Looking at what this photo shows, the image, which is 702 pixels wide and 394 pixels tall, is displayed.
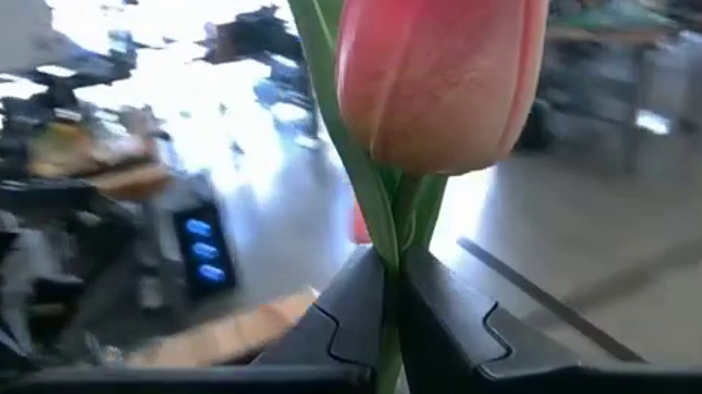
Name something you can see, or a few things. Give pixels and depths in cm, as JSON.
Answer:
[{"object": "pale pink tulip", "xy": [441, 44], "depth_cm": 8.4}]

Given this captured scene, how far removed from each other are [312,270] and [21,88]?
1.547 meters

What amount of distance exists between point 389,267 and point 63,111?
100.60 inches

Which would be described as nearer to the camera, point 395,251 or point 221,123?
point 395,251

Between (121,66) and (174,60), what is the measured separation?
134.4cm

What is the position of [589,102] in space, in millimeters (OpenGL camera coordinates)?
(1554, 620, -3147)

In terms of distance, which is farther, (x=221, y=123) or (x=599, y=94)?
(x=221, y=123)

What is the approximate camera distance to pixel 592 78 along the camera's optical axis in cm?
293.9

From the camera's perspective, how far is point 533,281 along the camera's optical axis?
2.096 meters

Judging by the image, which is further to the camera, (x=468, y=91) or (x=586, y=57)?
(x=586, y=57)

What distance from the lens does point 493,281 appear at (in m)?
2.130

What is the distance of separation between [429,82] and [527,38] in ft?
0.062

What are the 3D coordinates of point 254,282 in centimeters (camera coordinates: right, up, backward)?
(-46.4, -41.2, -235.5)

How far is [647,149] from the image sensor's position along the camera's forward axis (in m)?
3.095

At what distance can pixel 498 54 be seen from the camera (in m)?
0.085

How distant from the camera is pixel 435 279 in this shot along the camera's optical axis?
0.285 feet

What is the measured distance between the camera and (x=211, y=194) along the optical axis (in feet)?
7.053

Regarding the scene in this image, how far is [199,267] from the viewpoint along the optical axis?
7.095 ft
